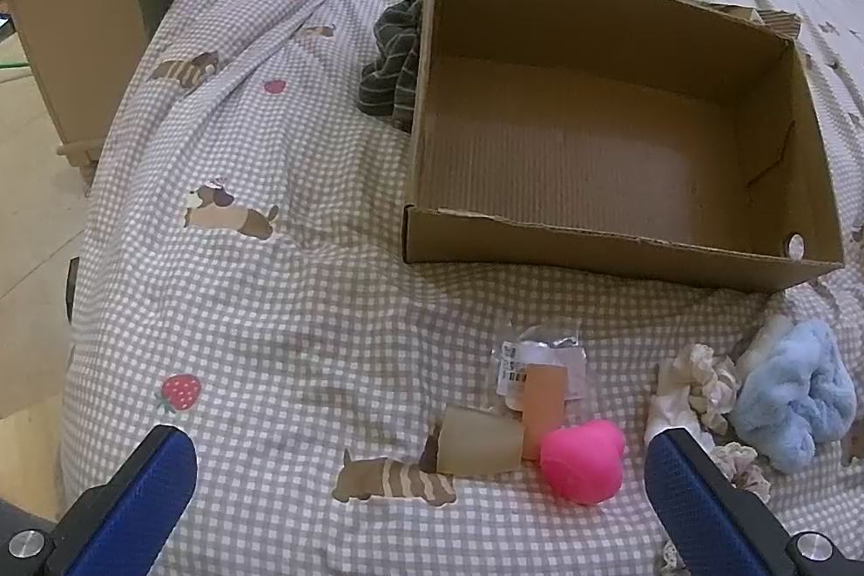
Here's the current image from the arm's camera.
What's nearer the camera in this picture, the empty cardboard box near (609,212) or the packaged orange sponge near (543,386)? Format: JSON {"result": "packaged orange sponge"}
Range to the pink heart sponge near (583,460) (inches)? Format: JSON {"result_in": 9.2}
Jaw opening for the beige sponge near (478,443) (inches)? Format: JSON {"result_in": 1.8}
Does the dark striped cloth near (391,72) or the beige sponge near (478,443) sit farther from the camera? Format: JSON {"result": "dark striped cloth"}
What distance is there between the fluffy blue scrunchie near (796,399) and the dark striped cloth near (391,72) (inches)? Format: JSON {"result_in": 14.8}
